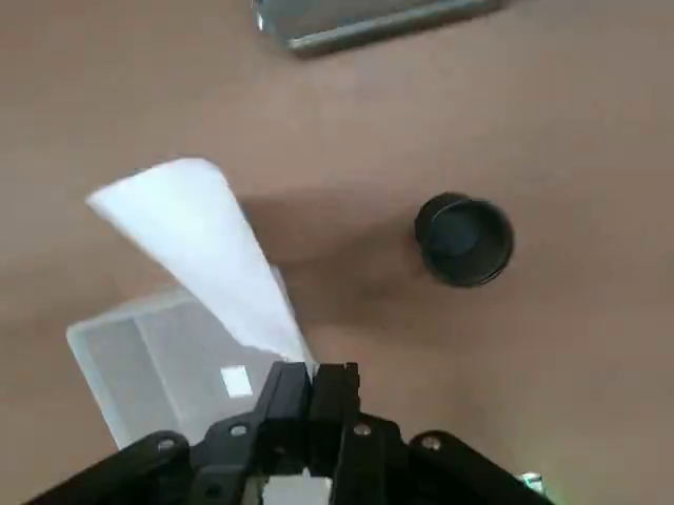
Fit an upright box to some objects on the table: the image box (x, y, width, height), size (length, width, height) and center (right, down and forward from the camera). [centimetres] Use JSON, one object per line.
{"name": "black cup", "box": [415, 193, 99, 94], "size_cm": [8.7, 8.6, 9.7], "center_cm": [13.0, -2.1, 44.2]}

